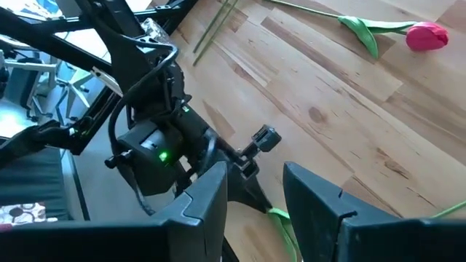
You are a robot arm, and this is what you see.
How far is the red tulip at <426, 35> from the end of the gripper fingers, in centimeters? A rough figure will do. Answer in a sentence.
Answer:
The red tulip at <426, 35> lies roughly 33 centimeters from the fingertips.
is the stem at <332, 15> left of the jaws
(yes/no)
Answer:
No
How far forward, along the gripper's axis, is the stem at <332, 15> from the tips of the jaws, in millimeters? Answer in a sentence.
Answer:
The forward offset of the stem at <332, 15> from the gripper's fingertips along the gripper's axis is 349 millimeters.
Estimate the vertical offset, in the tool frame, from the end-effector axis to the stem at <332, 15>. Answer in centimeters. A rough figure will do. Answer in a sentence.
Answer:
The gripper's vertical error to the stem at <332, 15>, expressed in its own frame, is 10 centimeters up.
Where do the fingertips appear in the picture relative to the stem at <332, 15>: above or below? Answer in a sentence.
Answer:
In the picture, the fingertips are below the stem at <332, 15>.
